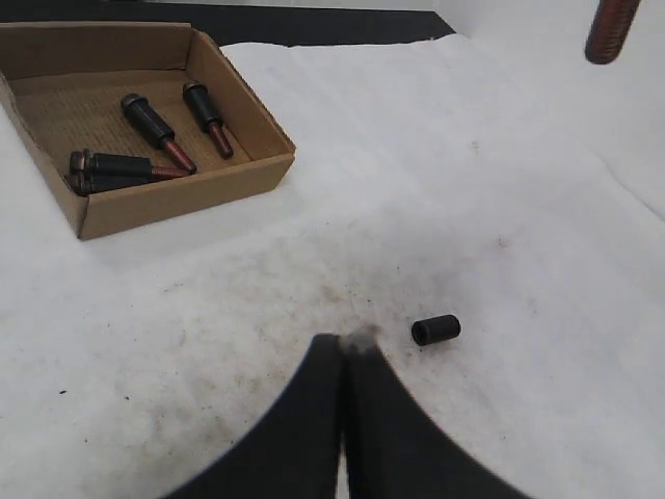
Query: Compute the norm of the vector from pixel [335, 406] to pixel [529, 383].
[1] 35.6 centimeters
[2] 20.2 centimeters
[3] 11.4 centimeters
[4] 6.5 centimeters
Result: [1]
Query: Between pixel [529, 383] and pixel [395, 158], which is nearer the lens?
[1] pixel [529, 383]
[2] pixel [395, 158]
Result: [1]
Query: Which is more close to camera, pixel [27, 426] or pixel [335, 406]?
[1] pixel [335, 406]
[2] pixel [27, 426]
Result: [1]
